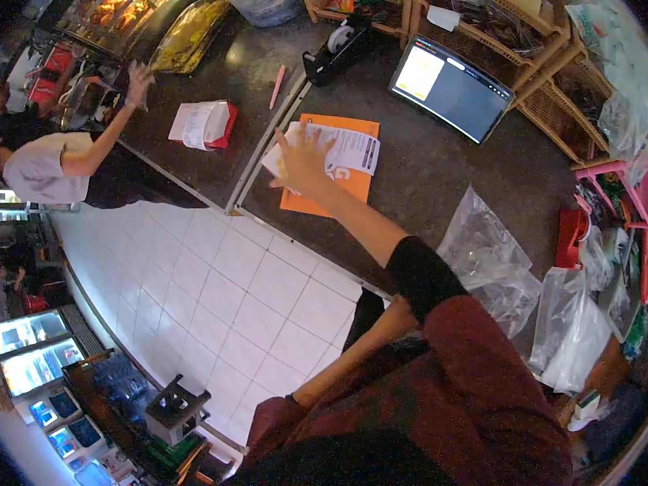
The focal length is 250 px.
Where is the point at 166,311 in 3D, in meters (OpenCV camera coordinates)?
(-1.287, 0.564, 1.674)

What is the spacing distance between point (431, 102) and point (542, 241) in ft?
1.44

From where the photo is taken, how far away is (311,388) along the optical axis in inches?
13.97

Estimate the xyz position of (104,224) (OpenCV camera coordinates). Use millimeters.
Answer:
(-2119, -164, 1682)

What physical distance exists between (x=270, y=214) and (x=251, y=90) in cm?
35.1

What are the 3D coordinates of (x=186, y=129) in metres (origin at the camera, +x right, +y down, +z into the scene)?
(-0.353, -0.290, 0.516)

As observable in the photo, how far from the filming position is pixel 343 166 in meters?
0.48

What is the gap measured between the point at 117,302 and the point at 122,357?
663 millimetres

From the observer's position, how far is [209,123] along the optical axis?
19.87 inches

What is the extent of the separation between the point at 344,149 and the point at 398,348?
1.247 ft

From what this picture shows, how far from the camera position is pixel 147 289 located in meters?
1.71

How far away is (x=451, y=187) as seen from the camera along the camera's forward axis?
49.3cm

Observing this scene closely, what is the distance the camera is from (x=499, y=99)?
1.205ft

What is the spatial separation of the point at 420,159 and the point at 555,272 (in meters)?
0.48

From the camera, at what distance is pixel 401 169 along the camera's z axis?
20.08 inches

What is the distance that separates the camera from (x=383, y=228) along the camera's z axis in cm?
34.0

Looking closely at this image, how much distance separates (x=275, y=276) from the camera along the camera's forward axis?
1465mm

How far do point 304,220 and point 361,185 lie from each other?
14.6cm
